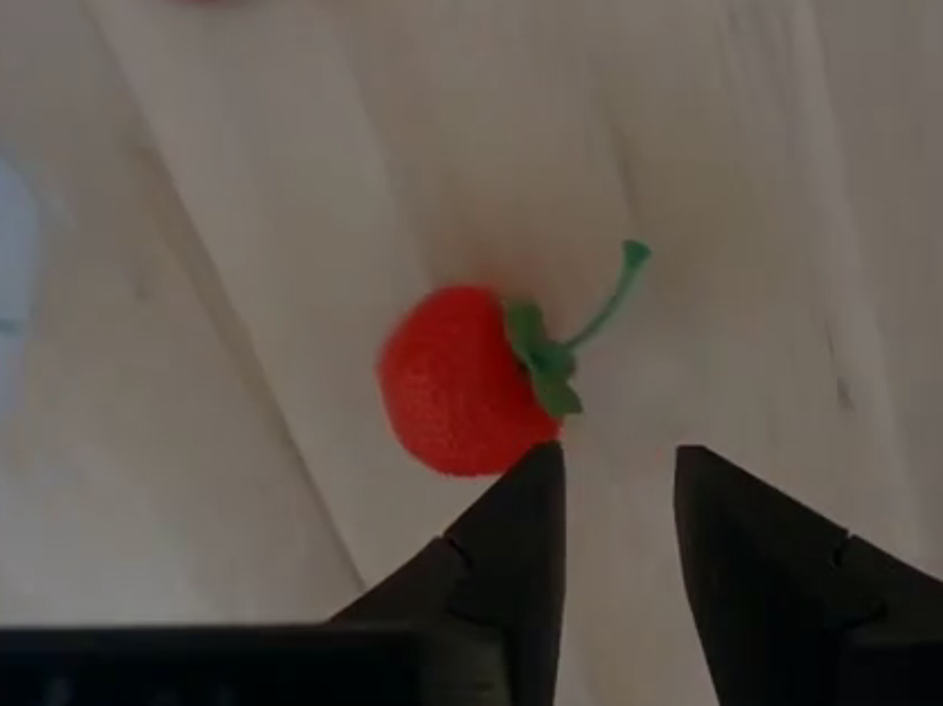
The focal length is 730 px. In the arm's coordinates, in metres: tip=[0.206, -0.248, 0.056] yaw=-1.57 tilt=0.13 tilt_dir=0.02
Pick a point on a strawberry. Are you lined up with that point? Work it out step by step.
Strawberry: pixel (470, 380)
Where the gripper would land: (597, 372)
Error right in the picture ≈ -0.027 m
Error up in the picture ≈ 0.005 m
Picture right, in the arm's axes = (cos(yaw), sin(yaw)) = (cos(-1.57), sin(-1.57)) = (0.001, -1.000)
Picture up, in the arm's axes = (-sin(yaw), cos(yaw)) = (1.000, 0.001)
Move = error right × picture right + error up × picture up = -0.027 × (0.001, -1.000) + 0.005 × (1.000, 0.001) = (0.005, 0.027) m
New position = tip + move = (0.206, -0.248) + (0.005, 0.027) = (0.211, -0.221) m
Distance to move = √(0.005² + 0.027²) = 0.027 m
Lined up (within 0.02 m)? 0.027 ≥ 0.02, so no
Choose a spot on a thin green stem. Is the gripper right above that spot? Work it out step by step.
Thin green stem: pixel (617, 301)
Where the gripper would land: (597, 372)
Error right in the picture ≈ 0.004 m
Error up in the picture ≈ 0.017 m
Picture right, in the arm's axes = (cos(yaw), sin(yaw)) = (cos(-1.57), sin(-1.57)) = (0.001, -1.000)
Picture up, in the arm's axes = (-sin(yaw), cos(yaw)) = (1.000, 0.001)
Move = error right × picture right + error up × picture up = 0.004 × (0.001, -1.000) + 0.017 × (1.000, 0.001) = (0.017, -0.004) m
New position = tip + move = (0.206, -0.248) + (0.017, -0.004) = (0.223, -0.252) m
Distance to move = √(0.017² + (-0.004)²) = 0.017 m
Lined up (within 0.02 m)? 0.017 < 0.02, so yes
